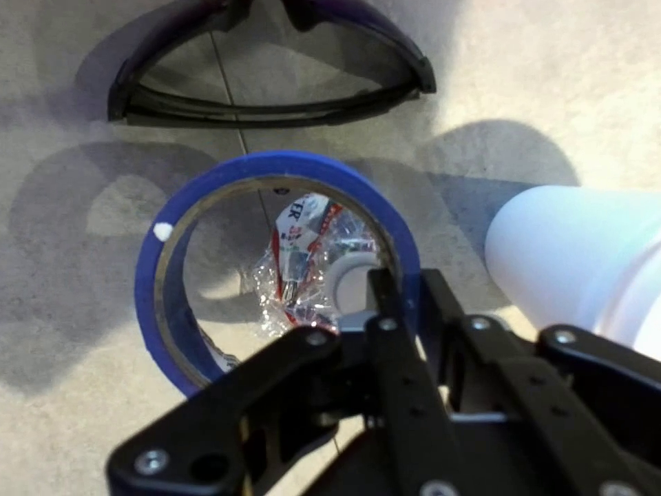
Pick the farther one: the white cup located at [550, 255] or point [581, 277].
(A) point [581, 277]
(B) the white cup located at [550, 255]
B
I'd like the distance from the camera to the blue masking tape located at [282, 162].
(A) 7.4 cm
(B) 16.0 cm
B
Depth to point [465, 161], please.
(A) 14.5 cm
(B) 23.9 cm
B
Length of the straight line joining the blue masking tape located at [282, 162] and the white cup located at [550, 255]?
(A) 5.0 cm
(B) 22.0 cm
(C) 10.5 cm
C
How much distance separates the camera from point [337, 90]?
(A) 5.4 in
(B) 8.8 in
B
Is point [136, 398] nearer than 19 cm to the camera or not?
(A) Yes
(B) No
B
